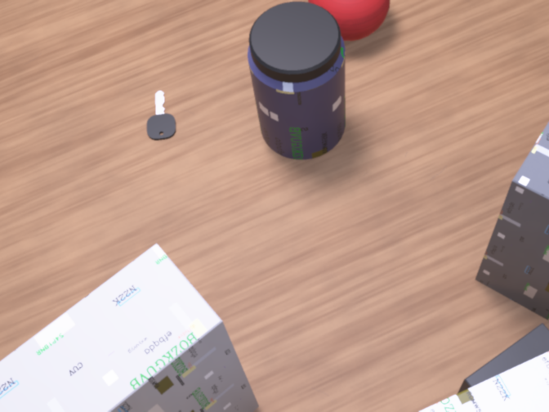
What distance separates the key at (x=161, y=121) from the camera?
Around 72.3 centimetres.
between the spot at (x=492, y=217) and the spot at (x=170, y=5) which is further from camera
The spot at (x=170, y=5).
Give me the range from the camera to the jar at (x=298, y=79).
Around 59.0 centimetres.
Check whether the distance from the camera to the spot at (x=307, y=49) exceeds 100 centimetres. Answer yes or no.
No.
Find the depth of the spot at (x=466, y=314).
Around 61.8 centimetres.
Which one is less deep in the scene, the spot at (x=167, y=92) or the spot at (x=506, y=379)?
The spot at (x=506, y=379).
